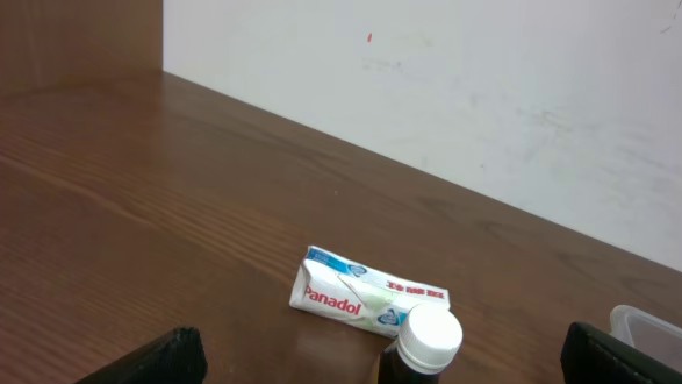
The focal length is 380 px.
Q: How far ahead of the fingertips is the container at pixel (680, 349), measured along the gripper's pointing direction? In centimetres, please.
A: 12.1 centimetres
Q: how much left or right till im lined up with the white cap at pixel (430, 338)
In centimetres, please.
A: right: 2.8 centimetres
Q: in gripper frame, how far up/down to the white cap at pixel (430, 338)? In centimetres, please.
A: down: 6.4 centimetres
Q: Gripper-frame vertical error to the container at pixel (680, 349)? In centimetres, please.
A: down: 12.9 centimetres
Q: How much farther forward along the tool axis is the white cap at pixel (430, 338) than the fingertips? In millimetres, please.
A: 66 millimetres
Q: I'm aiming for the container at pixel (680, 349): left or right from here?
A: right
